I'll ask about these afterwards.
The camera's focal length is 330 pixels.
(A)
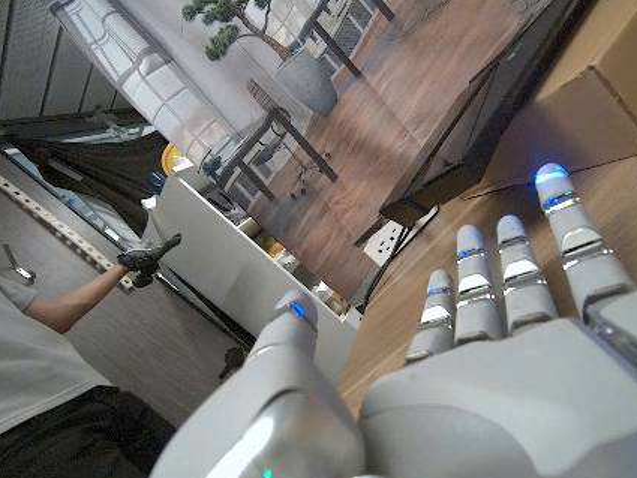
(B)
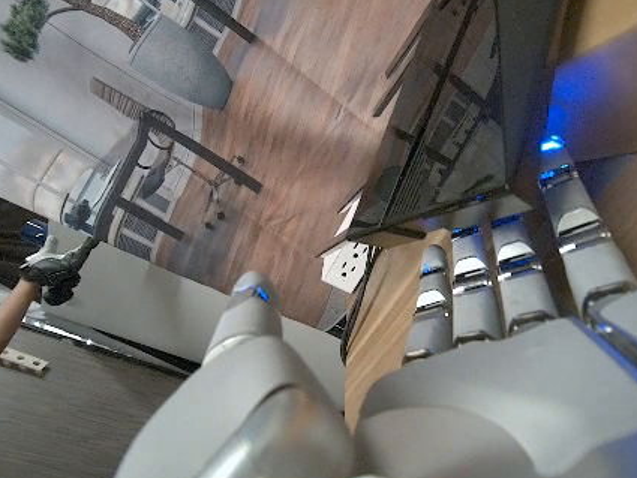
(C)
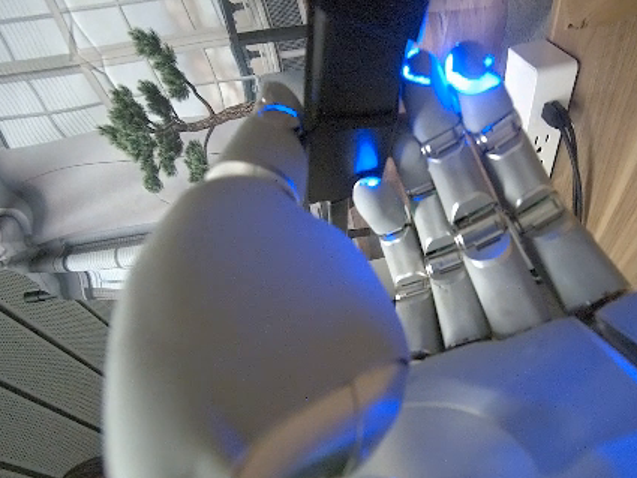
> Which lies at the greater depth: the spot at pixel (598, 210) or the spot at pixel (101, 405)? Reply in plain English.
Of the two, the spot at pixel (598, 210) and the spot at pixel (101, 405), the farther is the spot at pixel (101, 405).
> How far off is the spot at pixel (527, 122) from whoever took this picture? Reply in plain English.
The camera sees the spot at pixel (527, 122) at a depth of 33 centimeters.
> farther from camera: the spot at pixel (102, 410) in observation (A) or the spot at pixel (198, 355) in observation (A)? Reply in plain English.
Of the two, the spot at pixel (102, 410) in observation (A) and the spot at pixel (198, 355) in observation (A), the farther is the spot at pixel (198, 355) in observation (A).
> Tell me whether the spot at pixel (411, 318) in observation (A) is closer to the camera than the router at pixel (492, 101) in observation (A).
Nope.
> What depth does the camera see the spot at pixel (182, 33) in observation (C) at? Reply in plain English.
The spot at pixel (182, 33) in observation (C) appears at a camera distance of 42 centimeters.
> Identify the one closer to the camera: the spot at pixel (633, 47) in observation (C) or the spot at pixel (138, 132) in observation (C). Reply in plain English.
In the depth comparison of the spot at pixel (633, 47) in observation (C) and the spot at pixel (138, 132) in observation (C), the closer one is the spot at pixel (633, 47) in observation (C).
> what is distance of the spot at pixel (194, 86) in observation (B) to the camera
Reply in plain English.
The estimated depth of the spot at pixel (194, 86) in observation (B) from the camera is 47 centimeters.
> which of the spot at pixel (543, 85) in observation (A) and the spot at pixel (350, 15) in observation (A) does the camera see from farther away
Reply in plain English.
Of the spot at pixel (543, 85) in observation (A) and the spot at pixel (350, 15) in observation (A), the more remote from the camera is the spot at pixel (350, 15) in observation (A).
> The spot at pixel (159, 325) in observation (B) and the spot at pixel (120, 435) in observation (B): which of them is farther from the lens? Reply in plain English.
Ranking the spot at pixel (159, 325) in observation (B) and the spot at pixel (120, 435) in observation (B) by depth, the farther comes out as the spot at pixel (159, 325) in observation (B).
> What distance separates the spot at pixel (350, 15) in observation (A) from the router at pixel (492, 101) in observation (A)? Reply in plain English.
The 3D distance between the spot at pixel (350, 15) in observation (A) and the router at pixel (492, 101) in observation (A) comes to 45 centimeters.
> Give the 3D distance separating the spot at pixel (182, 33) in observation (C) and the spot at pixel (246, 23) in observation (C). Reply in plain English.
The estimated distance from the spot at pixel (246, 23) in observation (C) to the spot at pixel (182, 33) in observation (C) is 7 centimeters.
